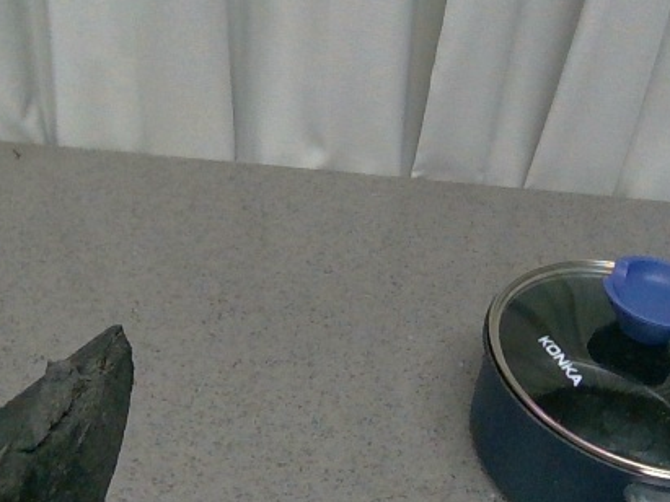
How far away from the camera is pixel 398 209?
2.183 feet

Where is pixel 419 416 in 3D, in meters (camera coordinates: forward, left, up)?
(0.445, -0.058, -0.112)

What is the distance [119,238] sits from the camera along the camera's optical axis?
595 mm

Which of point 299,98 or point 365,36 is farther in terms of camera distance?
point 299,98

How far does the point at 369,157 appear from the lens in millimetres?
707

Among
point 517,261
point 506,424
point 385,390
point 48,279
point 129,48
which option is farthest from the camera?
point 129,48

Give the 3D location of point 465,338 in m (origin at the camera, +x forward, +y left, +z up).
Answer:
(0.513, -0.102, -0.068)

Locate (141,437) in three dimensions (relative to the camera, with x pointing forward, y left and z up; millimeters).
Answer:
(416, 123, -118)

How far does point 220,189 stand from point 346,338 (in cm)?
25.1

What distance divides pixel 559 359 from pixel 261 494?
0.627 feet

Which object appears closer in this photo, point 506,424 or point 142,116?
point 506,424

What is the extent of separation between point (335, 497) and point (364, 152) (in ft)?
1.33

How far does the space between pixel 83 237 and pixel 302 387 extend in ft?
0.88

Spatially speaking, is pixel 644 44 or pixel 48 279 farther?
pixel 644 44

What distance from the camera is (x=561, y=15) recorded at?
0.62m

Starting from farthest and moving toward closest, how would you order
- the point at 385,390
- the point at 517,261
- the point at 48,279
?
the point at 517,261, the point at 48,279, the point at 385,390

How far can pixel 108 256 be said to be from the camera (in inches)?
22.48

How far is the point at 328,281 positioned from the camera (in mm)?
561

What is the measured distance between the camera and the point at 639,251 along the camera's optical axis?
0.64 meters

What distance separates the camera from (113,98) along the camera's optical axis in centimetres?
69.6

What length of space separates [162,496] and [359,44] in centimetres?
44.4

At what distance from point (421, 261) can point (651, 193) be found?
0.30 metres

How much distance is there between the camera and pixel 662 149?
0.68 metres
